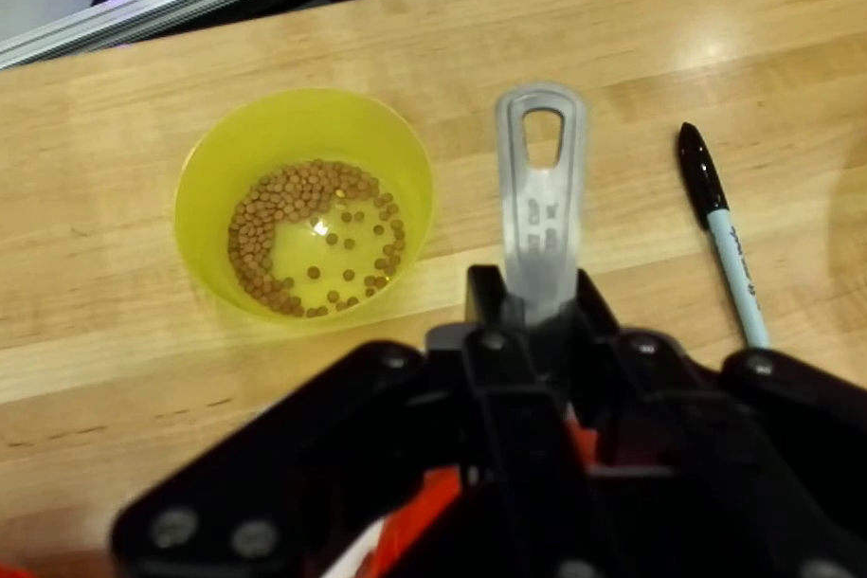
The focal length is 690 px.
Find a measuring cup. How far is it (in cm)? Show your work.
Location: (543, 236)
Edges: (541, 83), (541, 321)
Apparent size = 321 − 83 = 238 px
True size ≈ 5.1 cm
Depth = focal length × true size / apparent size = 690 × 5.1 / 238 = 14.8 cm
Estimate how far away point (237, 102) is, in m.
0.382
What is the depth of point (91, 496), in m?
0.306
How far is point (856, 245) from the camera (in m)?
0.333
